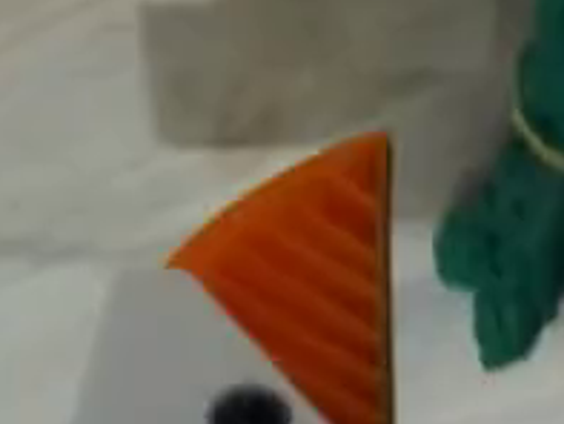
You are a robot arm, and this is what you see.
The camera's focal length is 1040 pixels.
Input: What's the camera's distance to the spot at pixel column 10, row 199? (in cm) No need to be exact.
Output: ~21 centimetres
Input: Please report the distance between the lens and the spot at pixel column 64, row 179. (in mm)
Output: ~208 millimetres
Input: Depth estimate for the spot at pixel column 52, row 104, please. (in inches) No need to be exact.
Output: ~8 inches
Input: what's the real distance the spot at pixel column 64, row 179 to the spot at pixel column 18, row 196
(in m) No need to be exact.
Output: ~0.01 metres
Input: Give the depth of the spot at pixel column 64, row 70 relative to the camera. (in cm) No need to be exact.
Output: ~19 centimetres
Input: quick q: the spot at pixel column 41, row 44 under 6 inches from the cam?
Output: nope
